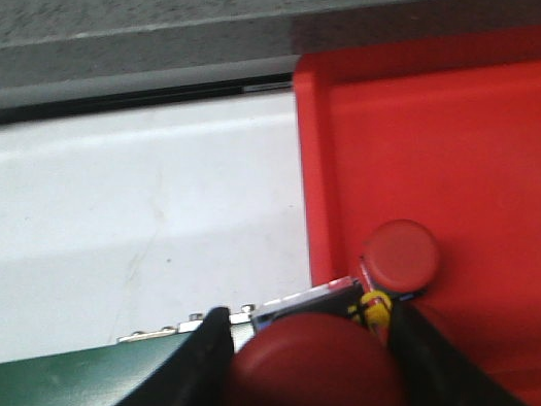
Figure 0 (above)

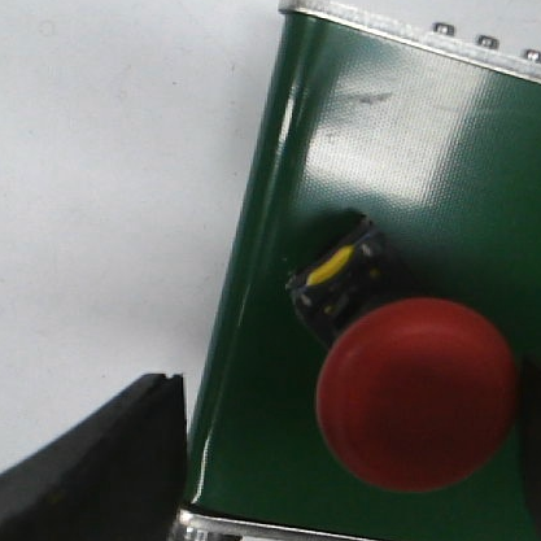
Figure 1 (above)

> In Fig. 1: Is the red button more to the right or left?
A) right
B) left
A
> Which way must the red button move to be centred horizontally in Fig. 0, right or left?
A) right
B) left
B
